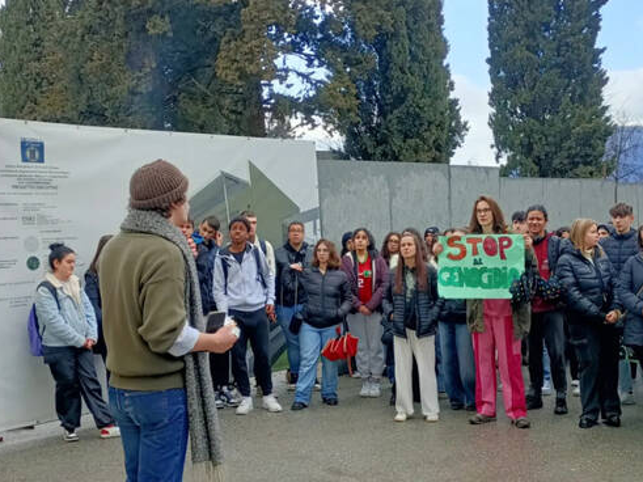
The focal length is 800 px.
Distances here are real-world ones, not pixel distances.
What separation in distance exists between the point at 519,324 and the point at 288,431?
98.1 inches

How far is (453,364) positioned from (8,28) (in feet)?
85.4

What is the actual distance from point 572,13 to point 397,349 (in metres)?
23.4

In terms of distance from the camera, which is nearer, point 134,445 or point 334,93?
point 134,445

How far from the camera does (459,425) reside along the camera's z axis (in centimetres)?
792

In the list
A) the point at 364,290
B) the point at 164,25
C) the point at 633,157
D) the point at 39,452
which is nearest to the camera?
the point at 39,452

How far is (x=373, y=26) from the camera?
73.1 feet

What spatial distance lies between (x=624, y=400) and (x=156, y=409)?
6432 millimetres

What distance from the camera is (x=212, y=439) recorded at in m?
3.83

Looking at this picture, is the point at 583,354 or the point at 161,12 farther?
the point at 161,12

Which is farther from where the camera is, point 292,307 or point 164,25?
point 164,25

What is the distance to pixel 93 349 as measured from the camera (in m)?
8.22

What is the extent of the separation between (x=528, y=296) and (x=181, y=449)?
15.6 ft

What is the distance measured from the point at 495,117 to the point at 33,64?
53.7 ft

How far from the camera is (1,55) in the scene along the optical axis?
30.0 m

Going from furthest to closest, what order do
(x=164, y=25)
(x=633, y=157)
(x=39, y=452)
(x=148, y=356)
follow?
(x=633, y=157) > (x=164, y=25) > (x=39, y=452) > (x=148, y=356)

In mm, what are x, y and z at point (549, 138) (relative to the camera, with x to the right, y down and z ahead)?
(8115, -3664, 28187)

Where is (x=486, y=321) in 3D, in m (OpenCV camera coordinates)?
(1.64, 0.80, 7.89)

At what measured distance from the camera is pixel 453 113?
81.3ft

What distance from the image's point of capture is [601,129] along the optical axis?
2816 cm

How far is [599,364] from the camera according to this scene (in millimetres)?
7553

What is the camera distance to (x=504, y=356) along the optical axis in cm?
773

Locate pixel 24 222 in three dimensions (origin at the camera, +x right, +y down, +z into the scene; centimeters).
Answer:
(-292, -19, 806)
